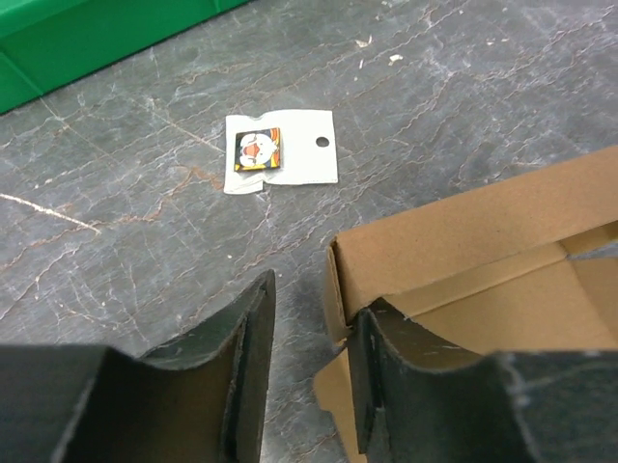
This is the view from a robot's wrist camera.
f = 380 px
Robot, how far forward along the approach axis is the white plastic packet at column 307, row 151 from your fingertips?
3.6 inches
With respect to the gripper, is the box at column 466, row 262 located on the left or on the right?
right
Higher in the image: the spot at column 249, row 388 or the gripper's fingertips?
the gripper's fingertips
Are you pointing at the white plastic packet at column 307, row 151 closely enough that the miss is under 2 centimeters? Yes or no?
yes
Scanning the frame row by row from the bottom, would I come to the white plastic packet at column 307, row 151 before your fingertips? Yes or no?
no
